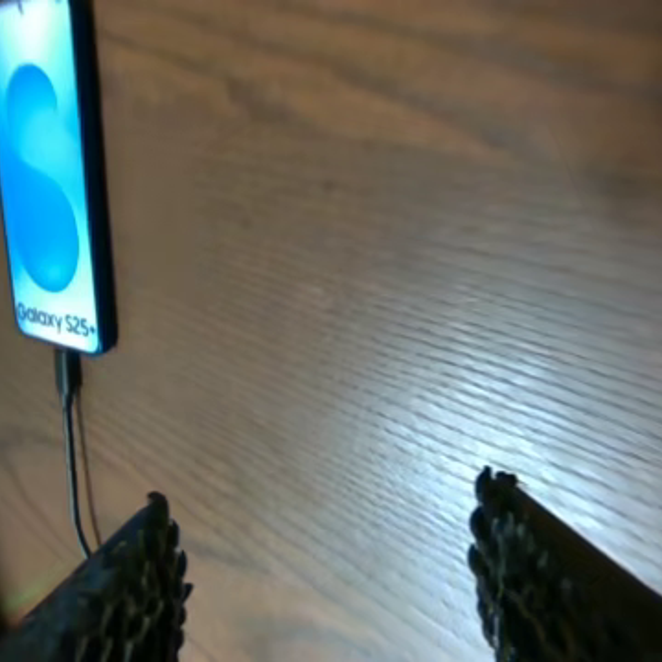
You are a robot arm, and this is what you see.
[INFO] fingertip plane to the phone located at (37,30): 20.7 cm
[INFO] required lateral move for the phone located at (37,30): Left
